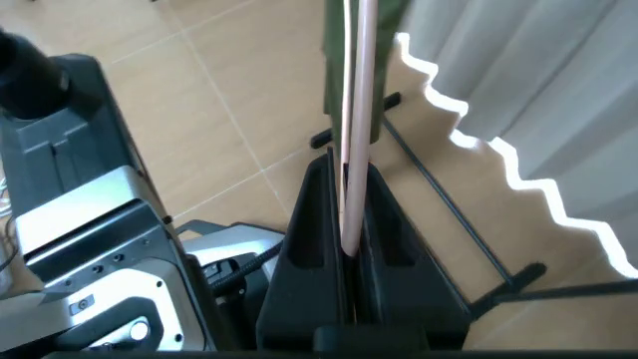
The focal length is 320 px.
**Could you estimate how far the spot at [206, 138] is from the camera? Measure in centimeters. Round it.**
126 centimeters.

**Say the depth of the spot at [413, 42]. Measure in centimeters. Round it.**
126 centimeters.

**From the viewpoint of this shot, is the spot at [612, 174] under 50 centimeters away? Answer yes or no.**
No.

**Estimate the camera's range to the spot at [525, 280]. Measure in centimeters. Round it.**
96 centimeters.

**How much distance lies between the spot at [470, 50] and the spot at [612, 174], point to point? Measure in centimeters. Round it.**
52 centimeters.

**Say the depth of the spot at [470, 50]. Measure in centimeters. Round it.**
102 centimeters.

